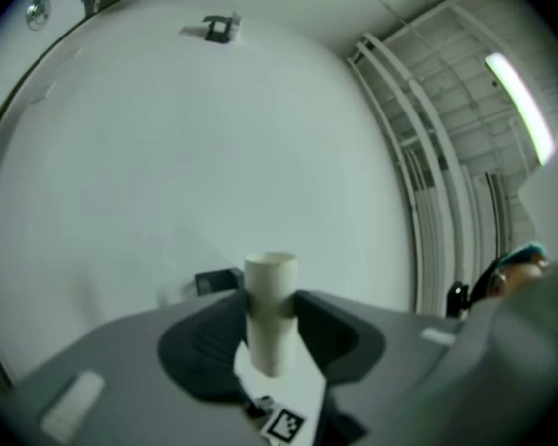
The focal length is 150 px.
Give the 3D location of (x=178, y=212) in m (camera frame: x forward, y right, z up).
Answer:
(0.306, -0.235, 0.023)

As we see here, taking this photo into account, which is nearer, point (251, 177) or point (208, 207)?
point (208, 207)

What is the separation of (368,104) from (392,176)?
1.04 metres

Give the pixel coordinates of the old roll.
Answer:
(271,306)

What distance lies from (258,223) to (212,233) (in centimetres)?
12.4

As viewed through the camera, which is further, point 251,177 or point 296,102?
point 296,102

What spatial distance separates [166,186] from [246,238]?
9.38 inches

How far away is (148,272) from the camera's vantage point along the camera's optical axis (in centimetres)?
25.5

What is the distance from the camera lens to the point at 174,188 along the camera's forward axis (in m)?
0.31

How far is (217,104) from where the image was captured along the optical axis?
1.258 feet

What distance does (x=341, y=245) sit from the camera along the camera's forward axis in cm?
57.2

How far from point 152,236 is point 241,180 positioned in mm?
266

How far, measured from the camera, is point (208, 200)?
0.35 metres

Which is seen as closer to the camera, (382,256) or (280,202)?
(280,202)

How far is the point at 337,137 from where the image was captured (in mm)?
712

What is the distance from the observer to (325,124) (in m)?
0.68

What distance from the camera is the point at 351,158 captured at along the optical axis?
0.74 metres

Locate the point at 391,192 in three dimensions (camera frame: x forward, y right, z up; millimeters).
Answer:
(1014, 890, 231)
